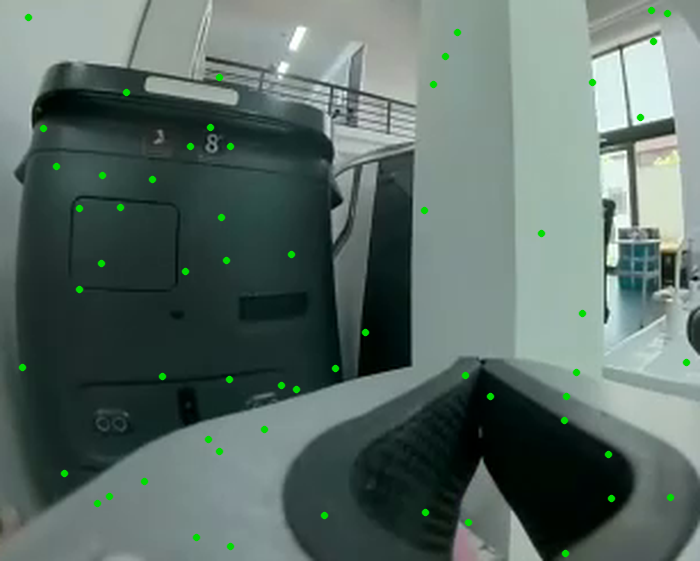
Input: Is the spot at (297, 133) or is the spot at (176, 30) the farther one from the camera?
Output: The spot at (176, 30)
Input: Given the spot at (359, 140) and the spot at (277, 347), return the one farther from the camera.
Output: The spot at (359, 140)
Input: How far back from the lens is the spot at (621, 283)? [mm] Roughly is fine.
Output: 3639 millimetres
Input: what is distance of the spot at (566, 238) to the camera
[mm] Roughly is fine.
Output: 380 millimetres
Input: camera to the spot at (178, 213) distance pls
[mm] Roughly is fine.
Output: 509 millimetres
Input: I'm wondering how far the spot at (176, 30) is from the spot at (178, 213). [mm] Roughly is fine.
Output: 1324 millimetres
